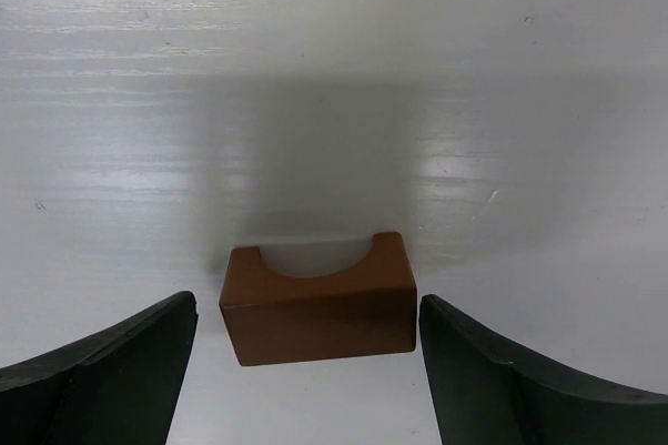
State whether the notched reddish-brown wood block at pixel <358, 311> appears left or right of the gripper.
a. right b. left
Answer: a
